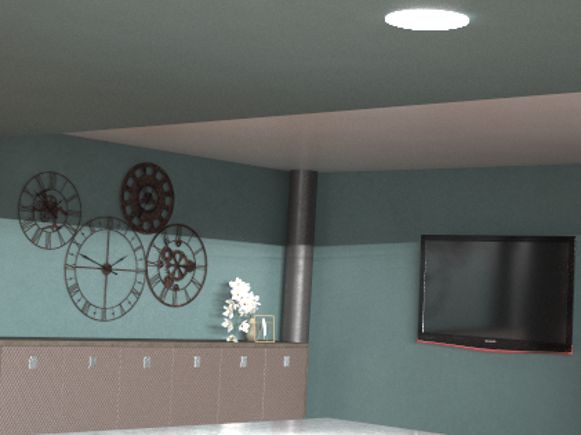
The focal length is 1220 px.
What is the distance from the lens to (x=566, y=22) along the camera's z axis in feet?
11.8

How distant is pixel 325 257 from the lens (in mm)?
10069

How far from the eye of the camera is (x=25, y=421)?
25.3ft

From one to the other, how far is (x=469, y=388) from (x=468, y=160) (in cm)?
169

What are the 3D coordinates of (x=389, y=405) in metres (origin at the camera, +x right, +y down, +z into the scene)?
(0.77, 1.47, 9.50)

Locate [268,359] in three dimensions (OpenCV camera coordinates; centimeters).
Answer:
(-17, 110, 941)

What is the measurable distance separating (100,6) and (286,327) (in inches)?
256

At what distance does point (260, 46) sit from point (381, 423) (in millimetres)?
5865

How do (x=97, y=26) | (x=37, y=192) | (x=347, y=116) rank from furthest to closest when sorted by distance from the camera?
(x=37, y=192) > (x=347, y=116) > (x=97, y=26)

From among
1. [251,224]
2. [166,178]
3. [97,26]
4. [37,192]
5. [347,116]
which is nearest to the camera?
[97,26]

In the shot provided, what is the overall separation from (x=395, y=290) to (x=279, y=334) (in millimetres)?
1134

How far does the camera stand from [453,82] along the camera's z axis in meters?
4.65

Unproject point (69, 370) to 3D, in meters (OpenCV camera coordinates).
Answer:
(-1.45, 1.01, 7.98)

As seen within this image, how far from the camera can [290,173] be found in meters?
10.1

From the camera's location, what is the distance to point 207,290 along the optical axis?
949 cm

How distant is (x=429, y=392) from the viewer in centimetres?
927

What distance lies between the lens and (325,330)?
10000 mm

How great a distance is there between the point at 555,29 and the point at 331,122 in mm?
3565

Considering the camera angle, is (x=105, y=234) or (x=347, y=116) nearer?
(x=347, y=116)

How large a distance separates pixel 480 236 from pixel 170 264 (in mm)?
2310

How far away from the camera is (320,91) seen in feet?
16.5

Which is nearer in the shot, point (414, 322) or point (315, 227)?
point (414, 322)
